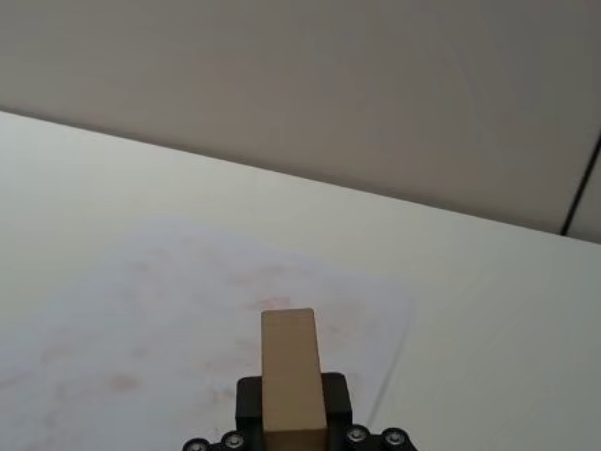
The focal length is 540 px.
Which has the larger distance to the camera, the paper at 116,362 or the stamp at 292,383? the paper
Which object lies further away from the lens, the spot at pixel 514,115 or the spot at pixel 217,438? the spot at pixel 514,115
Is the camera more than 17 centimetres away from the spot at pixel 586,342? yes
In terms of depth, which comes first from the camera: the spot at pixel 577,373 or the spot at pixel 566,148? the spot at pixel 577,373
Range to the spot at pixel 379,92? 41.1 centimetres
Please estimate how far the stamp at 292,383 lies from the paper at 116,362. 16.4 centimetres
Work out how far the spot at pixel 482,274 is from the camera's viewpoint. 37.2 centimetres
